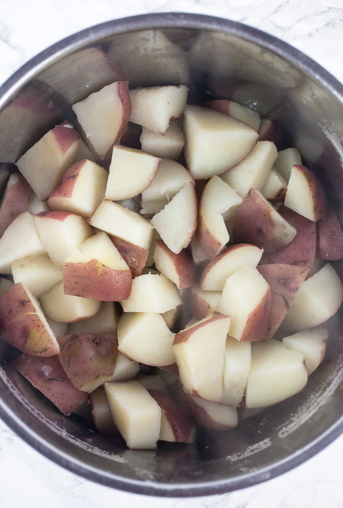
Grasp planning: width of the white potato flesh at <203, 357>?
about 27 mm
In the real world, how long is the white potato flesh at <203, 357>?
about 44 mm
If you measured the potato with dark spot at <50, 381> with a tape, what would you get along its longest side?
about 43 mm
